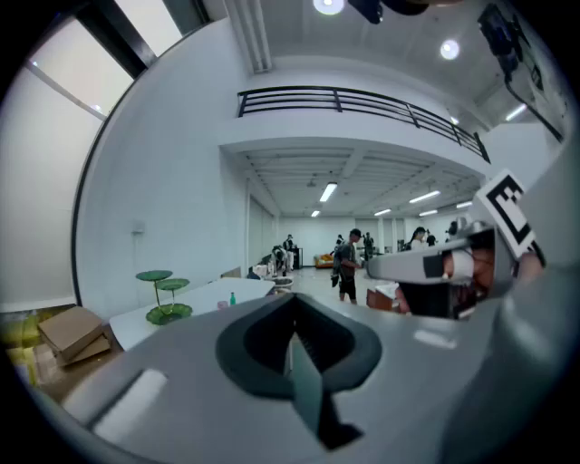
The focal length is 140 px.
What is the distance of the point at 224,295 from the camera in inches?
35.03

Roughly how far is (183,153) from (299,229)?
4.999 metres

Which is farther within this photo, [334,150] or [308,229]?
[308,229]

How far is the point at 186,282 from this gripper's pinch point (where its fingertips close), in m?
0.832

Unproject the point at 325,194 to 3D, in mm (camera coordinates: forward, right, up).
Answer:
(3261, 854, 792)

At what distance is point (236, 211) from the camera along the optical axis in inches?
84.67

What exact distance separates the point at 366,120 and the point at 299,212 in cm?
435.8

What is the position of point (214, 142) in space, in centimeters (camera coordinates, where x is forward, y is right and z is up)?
(141.0, -95.6, 104.3)

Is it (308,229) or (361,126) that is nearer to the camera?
(361,126)

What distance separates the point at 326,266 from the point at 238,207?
15.110ft

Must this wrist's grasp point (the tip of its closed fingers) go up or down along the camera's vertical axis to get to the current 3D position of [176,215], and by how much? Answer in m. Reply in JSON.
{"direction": "up", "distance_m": 0.147}

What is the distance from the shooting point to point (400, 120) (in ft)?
5.052

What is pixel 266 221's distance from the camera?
16.605 ft

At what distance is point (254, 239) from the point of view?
3602 millimetres

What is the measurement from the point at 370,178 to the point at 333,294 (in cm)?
297.9

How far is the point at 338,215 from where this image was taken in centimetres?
559.3

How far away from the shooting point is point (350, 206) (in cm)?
515.1

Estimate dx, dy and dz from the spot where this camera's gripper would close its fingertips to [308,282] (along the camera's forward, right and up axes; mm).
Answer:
(3960, 536, -1703)

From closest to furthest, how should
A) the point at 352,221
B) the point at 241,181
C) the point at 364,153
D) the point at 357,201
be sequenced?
the point at 364,153 → the point at 241,181 → the point at 357,201 → the point at 352,221

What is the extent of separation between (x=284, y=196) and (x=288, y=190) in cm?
47.2

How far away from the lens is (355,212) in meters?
5.397

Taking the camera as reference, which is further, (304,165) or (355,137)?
(304,165)

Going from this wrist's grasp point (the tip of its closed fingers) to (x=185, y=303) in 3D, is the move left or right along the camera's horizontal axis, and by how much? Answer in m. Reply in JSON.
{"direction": "left", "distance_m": 0.699}

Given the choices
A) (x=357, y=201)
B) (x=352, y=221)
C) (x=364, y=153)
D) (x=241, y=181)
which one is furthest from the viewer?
(x=352, y=221)

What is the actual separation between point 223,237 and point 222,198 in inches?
21.31

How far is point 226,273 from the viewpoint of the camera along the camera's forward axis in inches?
67.77

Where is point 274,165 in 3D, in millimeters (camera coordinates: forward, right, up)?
(2565, -339, 1214)
